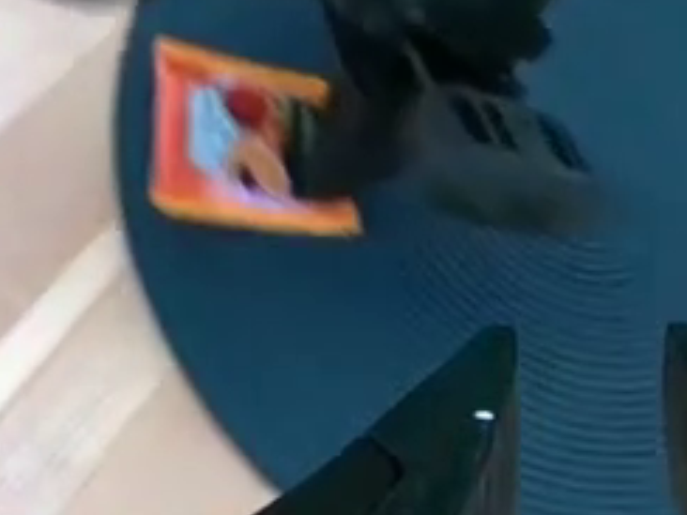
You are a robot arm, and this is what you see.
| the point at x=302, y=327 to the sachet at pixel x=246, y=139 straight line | 7 centimetres |
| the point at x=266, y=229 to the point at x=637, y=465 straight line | 17 centimetres |
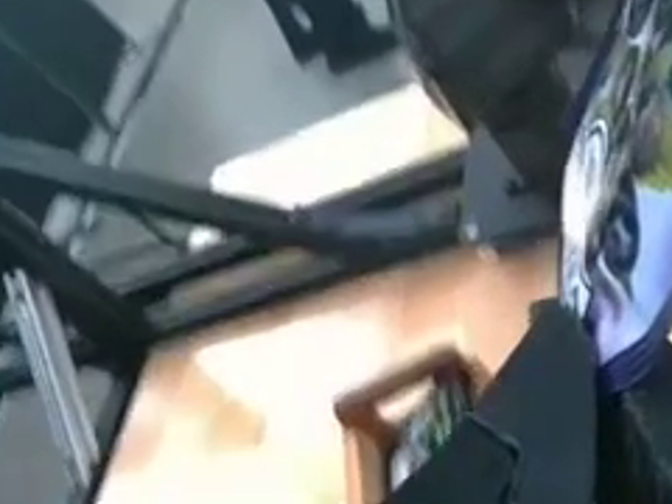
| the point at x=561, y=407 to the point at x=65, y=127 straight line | 340 centimetres |
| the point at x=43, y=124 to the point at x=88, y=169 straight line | 279 centimetres |
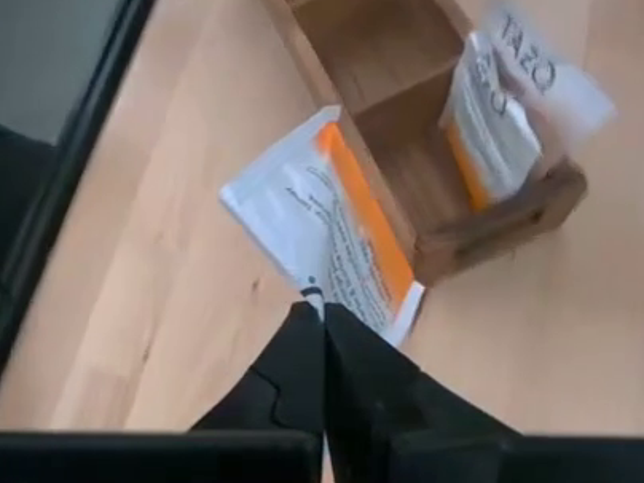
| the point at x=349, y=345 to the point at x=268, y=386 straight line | 2 centimetres |
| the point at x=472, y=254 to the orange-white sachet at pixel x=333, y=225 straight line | 13 centimetres |
